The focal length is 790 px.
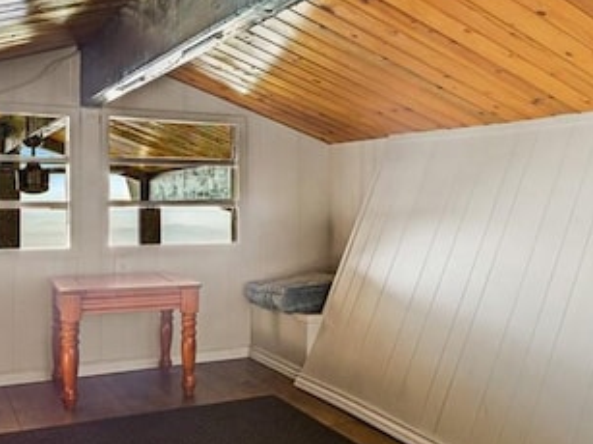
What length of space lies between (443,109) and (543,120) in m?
0.67

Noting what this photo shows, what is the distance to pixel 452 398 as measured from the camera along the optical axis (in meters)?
3.91

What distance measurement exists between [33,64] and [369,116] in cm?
228

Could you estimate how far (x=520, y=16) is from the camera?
9.35ft

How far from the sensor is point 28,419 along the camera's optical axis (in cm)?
472

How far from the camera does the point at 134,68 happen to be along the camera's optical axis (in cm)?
408

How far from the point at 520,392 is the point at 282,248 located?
3.03 meters

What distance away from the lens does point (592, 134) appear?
11.7ft

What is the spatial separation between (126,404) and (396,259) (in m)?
1.83

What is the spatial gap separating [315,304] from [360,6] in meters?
2.57

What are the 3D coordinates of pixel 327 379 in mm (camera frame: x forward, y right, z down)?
(5025, 205, 981)

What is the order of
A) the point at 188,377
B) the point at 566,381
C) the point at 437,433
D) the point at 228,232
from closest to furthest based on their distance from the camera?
the point at 566,381, the point at 437,433, the point at 188,377, the point at 228,232

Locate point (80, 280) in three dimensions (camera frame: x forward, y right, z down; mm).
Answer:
(5370, -1370, 369)

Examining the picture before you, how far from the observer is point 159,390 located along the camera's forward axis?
207 inches

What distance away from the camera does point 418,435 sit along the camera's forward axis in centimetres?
400

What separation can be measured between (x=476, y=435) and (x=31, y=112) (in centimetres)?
365

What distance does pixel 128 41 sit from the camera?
419 cm

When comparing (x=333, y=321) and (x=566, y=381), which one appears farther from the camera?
(x=333, y=321)

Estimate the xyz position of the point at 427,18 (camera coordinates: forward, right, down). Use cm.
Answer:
(320, 55, -85)

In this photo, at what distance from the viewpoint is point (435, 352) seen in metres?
4.17

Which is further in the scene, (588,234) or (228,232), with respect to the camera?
(228,232)

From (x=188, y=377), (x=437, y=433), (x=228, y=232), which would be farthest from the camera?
(x=228, y=232)

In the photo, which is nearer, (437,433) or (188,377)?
(437,433)
